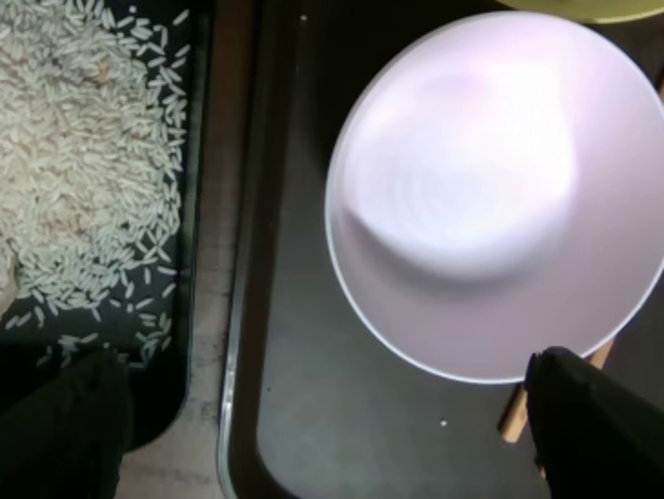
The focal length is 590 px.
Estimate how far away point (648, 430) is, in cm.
6.4
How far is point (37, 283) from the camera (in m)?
0.214
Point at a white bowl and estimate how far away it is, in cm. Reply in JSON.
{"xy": [503, 199], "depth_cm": 23.5}
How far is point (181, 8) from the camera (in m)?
0.211
